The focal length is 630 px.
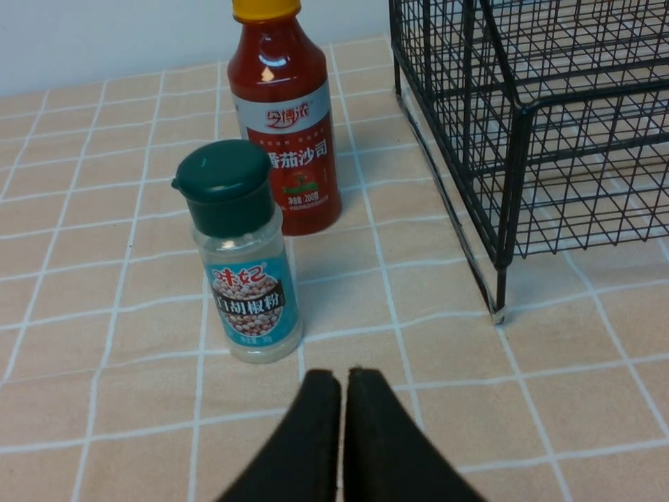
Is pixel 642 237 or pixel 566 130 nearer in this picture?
pixel 642 237

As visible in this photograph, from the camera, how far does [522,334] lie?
11.57 inches

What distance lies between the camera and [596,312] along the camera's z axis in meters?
0.300

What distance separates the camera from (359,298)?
0.321 meters

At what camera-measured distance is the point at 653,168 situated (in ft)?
1.237

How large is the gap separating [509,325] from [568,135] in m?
0.171

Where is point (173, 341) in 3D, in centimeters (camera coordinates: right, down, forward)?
(-8.0, 4.5, 31.1)

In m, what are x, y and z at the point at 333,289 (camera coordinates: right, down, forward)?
(-0.001, 0.020, 0.327)

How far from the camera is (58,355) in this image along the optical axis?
31.2cm

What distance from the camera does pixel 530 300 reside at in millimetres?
309

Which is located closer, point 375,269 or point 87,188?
point 375,269

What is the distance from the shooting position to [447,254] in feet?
1.113

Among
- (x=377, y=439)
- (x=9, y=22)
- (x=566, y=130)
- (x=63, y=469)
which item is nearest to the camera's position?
(x=377, y=439)

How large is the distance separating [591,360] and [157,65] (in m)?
0.434

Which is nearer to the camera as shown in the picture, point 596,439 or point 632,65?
point 596,439

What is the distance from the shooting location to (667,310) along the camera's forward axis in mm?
296

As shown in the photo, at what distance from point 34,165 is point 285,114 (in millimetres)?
235

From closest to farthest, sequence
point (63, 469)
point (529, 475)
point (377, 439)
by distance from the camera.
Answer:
1. point (377, 439)
2. point (529, 475)
3. point (63, 469)

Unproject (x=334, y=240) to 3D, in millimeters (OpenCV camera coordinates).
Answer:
(0, -6, 357)

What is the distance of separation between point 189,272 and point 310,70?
0.422 feet

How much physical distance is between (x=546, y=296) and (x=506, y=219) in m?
0.077

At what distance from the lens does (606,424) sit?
0.839ft

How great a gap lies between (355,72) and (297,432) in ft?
1.479
